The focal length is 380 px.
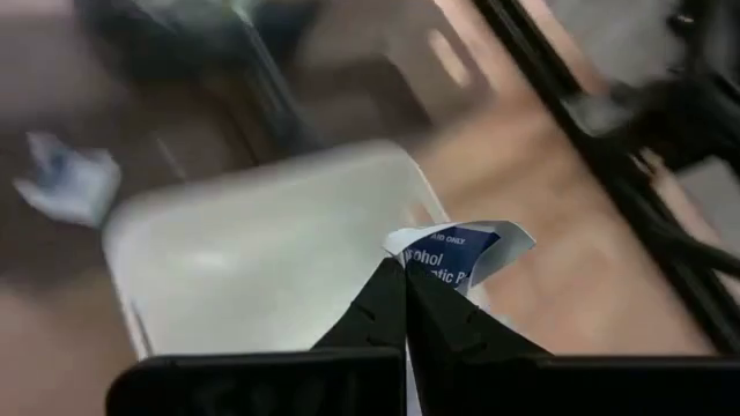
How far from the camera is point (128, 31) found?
311 millimetres

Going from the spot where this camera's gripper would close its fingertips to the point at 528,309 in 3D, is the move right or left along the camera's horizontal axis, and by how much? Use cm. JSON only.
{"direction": "right", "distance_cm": 14.5}

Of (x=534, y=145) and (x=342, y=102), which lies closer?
(x=342, y=102)

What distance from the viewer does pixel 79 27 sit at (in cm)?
29.6

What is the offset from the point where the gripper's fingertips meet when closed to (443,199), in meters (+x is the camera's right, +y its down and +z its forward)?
(0.061, -0.032, 0.270)

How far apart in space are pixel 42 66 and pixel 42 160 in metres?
0.08

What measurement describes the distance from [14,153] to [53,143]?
0.070ft

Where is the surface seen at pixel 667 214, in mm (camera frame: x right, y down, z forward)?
(404, 4, 507)

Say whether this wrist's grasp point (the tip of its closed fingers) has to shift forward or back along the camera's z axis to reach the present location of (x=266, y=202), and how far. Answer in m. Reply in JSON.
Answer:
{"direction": "forward", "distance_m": 0.115}

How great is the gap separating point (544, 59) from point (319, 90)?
365mm

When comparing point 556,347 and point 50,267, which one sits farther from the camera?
point 556,347

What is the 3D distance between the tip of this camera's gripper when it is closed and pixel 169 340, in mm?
159

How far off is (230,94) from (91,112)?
103 millimetres

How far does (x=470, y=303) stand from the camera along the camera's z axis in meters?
0.08

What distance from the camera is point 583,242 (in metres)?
0.45

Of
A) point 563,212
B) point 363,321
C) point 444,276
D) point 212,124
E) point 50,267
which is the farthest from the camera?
point 563,212

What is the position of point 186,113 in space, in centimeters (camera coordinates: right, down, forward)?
(-15.2, -8.0, 30.4)

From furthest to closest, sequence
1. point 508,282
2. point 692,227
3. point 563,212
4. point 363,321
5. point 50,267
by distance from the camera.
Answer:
1. point 692,227
2. point 563,212
3. point 508,282
4. point 50,267
5. point 363,321

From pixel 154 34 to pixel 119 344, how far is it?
0.835 feet

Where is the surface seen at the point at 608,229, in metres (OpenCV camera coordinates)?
(0.301, 0.023, 0.474)

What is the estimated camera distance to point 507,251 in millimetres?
117

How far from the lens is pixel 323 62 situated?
0.38 meters

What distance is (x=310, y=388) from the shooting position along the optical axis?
0.04 meters

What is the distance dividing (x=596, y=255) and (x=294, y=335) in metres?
0.37

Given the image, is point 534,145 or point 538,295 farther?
point 534,145

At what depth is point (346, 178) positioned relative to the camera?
0.26 metres

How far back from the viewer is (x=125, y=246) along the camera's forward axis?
0.608ft
